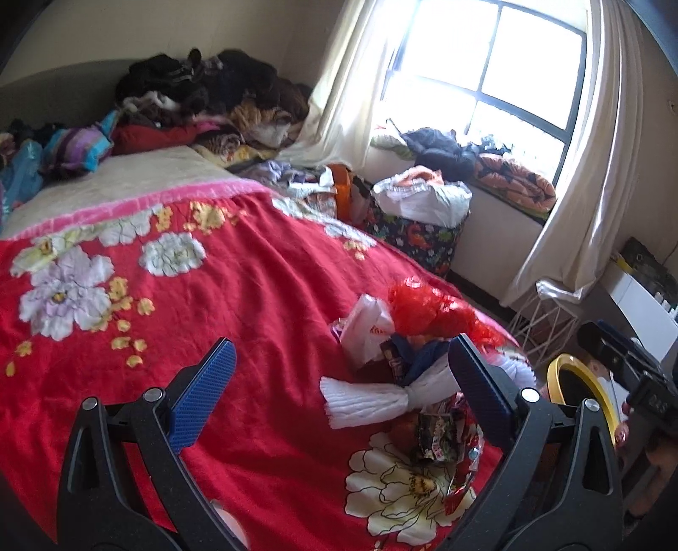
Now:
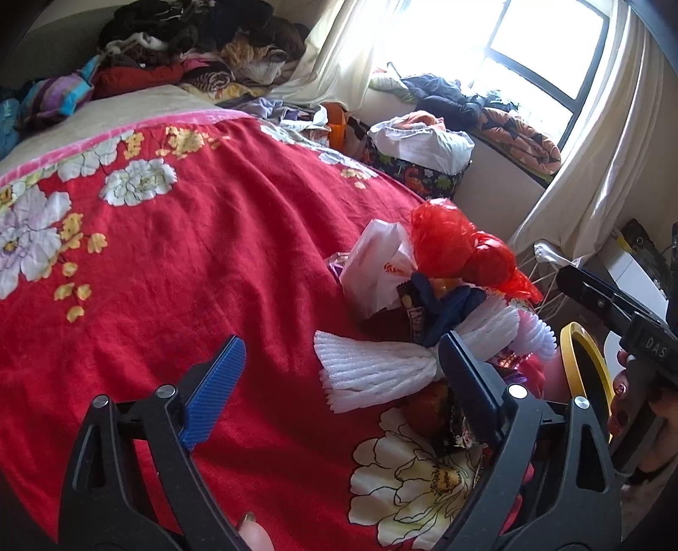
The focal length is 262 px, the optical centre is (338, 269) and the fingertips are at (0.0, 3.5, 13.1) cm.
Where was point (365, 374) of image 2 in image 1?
[353, 403]
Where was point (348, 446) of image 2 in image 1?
[344, 456]
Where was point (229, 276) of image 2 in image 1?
[258, 338]
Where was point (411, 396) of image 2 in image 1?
[391, 421]
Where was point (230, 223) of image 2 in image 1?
[254, 296]
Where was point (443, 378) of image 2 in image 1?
[416, 407]
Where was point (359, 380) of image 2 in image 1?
[348, 406]
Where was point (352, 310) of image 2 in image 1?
[348, 363]
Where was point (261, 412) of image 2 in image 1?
[282, 432]
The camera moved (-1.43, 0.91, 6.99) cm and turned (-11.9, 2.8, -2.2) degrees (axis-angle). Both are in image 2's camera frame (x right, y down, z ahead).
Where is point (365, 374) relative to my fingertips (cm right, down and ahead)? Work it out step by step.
In image 1: (353, 403)
Lens distortion: too large to triangulate
Depth by eye: about 12.1 cm
Right of the camera: about 1.3 cm
Down from the camera: about 5.2 cm
Offset = (right, down, depth) - fingertips = (1.3, 5.2, 12.1) - (0.0, 3.5, 13.1) = (1.3, 1.7, -1.0) cm
Between the fingers? maybe
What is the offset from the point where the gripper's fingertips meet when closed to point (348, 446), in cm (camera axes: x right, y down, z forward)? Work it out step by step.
In image 1: (344, 456)
Lens distortion: too large to triangulate
Depth by eye: about 12.4 cm
Right of the camera: about 0.5 cm
Down from the camera: about 10.1 cm
Offset = (right, down, depth) - fingertips = (0.5, 10.1, 12.4) - (0.0, 3.5, 13.1) = (0.5, 6.6, -0.7) cm
Between the fingers? no
